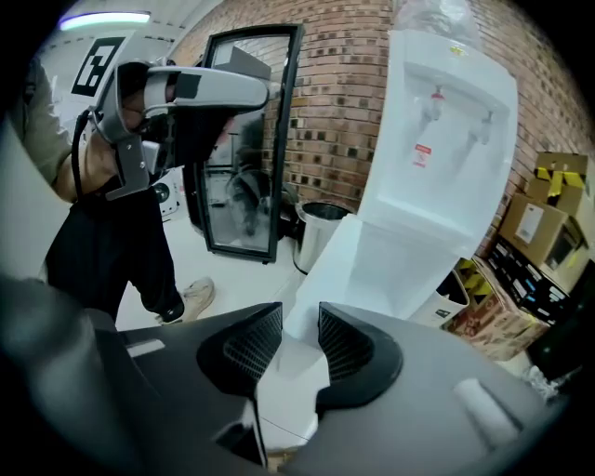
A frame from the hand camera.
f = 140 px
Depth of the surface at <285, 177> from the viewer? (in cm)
79.2 centimetres
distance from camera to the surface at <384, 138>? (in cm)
20.1 centimetres
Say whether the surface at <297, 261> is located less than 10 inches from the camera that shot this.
No
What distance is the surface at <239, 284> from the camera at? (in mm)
591 millimetres
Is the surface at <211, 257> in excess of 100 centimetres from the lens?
No
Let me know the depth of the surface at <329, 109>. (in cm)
52.4 centimetres
